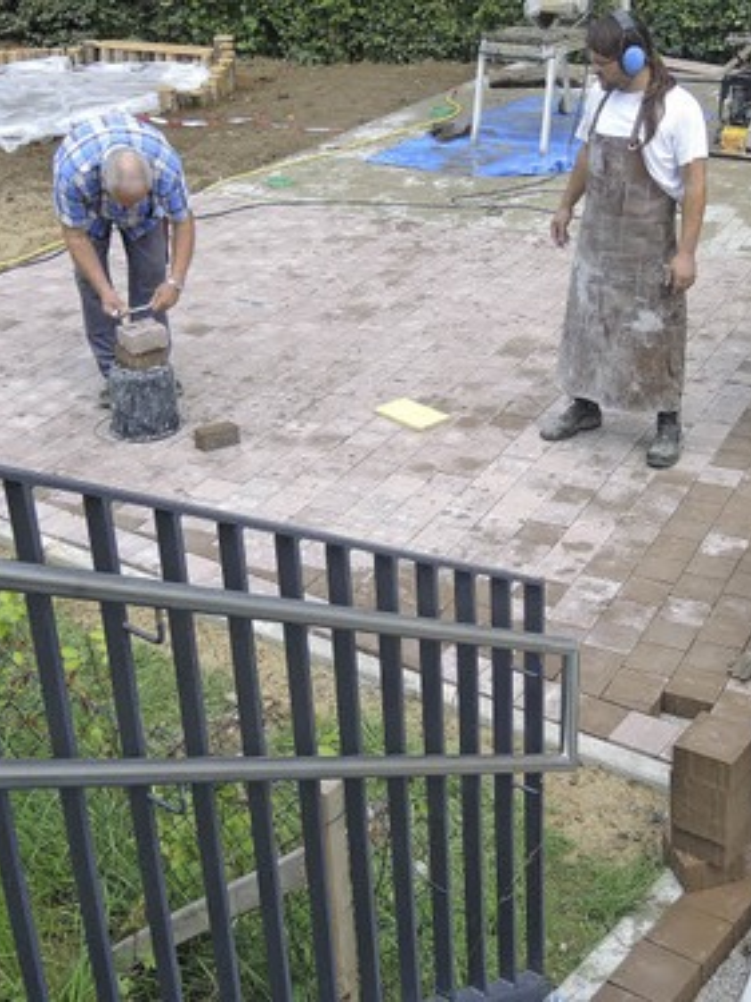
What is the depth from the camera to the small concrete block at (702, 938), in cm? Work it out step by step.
Edge pixels: (646, 937), (750, 909)
Actual size parallel to the image plane ≈ 29.0 cm
Size in pixels = √((750 − 646)² + (937 − 909)²) = 108 px
Focal length ≈ 1410 px
Distance = focal length × actual size ÷ size in pixels = 1410 × 29.0 ÷ 108 = 378.6 cm
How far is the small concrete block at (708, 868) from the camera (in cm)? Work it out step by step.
Edge pixels: (664, 860), (746, 860)
Actual size parallel to the image plane ≈ 21.7 cm
Size in pixels = 746 − 664 = 82 px
Distance = focal length × actual size ÷ size in pixels = 1410 × 21.7 ÷ 82 = 373.1 cm
